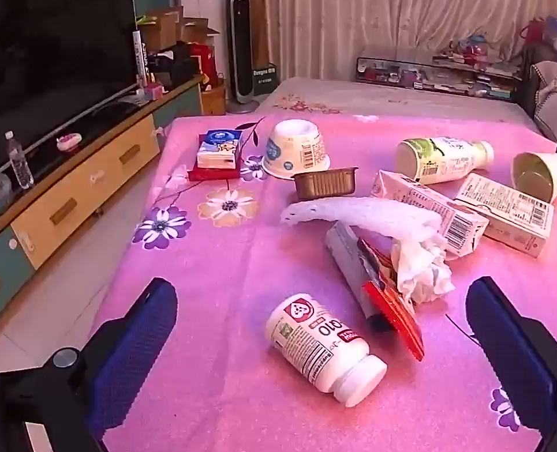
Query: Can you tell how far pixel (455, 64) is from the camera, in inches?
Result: Depth: 87.0 in.
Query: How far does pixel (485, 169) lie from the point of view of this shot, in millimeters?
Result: I'd estimate 453 mm.
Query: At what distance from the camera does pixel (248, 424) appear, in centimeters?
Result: Pixel (248, 424) sits about 23.0 cm away.
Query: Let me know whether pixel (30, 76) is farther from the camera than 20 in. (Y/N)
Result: Y
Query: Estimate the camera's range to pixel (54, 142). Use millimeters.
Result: Its depth is about 1437 mm.
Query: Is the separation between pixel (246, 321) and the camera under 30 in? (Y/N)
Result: Y
